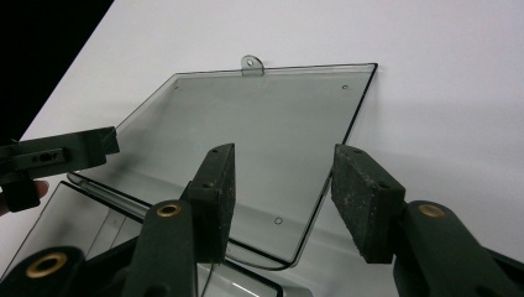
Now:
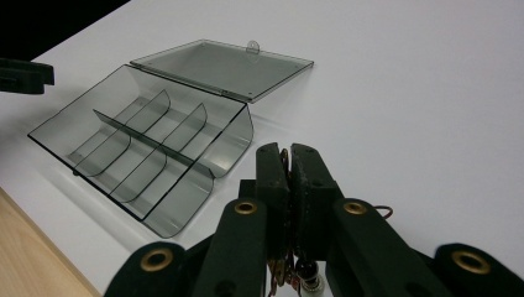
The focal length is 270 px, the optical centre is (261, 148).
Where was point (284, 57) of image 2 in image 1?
[313, 67]
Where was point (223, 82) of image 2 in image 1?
hidden
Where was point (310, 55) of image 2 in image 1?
[360, 46]
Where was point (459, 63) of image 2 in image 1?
out of view
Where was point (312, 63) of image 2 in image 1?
[375, 69]
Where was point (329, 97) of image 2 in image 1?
[449, 143]
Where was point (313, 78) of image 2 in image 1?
[386, 99]
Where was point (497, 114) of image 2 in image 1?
out of view
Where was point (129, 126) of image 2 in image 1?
out of view
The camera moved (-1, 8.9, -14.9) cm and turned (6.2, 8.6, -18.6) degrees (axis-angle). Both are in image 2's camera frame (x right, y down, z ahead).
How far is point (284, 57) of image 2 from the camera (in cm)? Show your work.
Match in image 1: (313, 67)
Lens distortion: small
Without the rotation = (313, 67) rotated by (-6.2, -8.6, 18.6) degrees = (289, 112)
Shift in y = 112 - 57 = 55 px
Pixels from centre = 112 - 148 = -36 px
Depth = (focal length * move down - pixels from centre * move ahead) / shift = (270 * 8.9 - (-36) * (-14.9)) / 55 = (2403 - 536.4) / 55 = 1866.6 / 55 = 33.9 cm
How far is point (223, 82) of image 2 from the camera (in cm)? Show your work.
Match in image 1: hidden, so can't triangulate
Depth by eye ~ 27.0 cm
